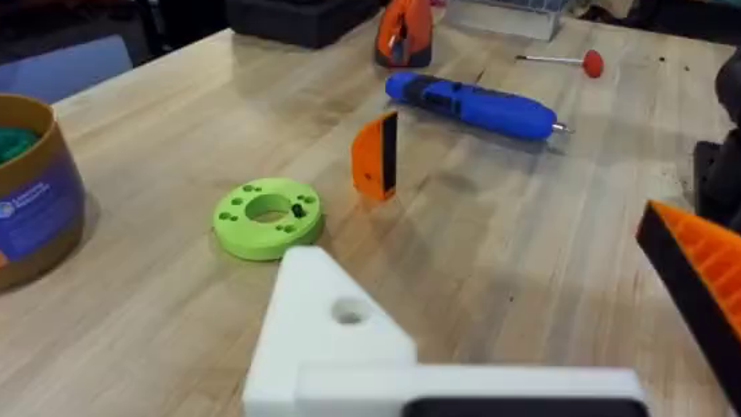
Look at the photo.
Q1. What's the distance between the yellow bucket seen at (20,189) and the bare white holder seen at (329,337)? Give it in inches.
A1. 12.4

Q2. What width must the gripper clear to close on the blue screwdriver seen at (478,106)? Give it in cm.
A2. 4.6

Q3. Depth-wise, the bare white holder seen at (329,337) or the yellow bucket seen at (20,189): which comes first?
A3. bare white holder

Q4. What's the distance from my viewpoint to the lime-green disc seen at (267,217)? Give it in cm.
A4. 42.4

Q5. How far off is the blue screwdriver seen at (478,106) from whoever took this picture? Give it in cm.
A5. 54.2

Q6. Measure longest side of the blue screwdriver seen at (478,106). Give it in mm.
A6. 202

